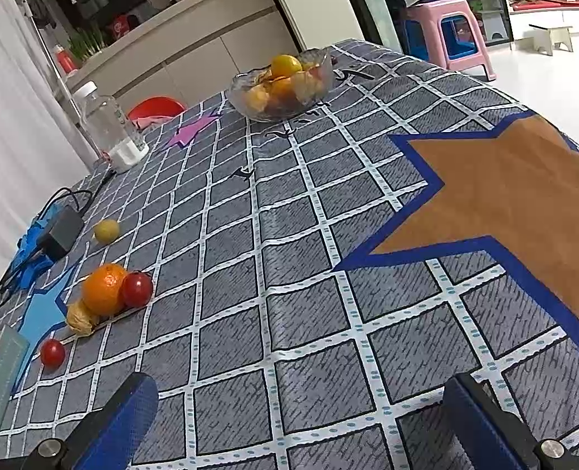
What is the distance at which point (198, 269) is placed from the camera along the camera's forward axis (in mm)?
219

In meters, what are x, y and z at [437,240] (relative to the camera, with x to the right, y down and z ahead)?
(0.071, 0.001, 0.155)

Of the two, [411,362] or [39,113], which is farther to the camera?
[39,113]

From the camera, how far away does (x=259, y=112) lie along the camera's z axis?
1.153 ft

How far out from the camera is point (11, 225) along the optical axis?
842 mm

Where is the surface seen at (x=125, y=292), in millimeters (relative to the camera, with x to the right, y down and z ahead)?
(-110, 36, 210)

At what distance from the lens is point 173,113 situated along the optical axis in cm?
131.3

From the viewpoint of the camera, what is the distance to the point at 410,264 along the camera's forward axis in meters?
0.153

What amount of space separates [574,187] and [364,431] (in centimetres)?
15.5

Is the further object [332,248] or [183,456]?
[332,248]

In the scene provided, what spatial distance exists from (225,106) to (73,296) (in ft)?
1.166

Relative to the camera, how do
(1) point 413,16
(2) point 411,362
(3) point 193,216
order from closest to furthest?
(2) point 411,362
(3) point 193,216
(1) point 413,16

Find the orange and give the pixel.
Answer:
(104, 288)

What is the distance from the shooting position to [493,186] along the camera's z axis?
0.160 m

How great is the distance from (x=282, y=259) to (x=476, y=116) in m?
0.166

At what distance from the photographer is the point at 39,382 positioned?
8.19 inches

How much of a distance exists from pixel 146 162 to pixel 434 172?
0.418 m

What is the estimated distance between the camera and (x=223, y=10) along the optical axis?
1263 mm
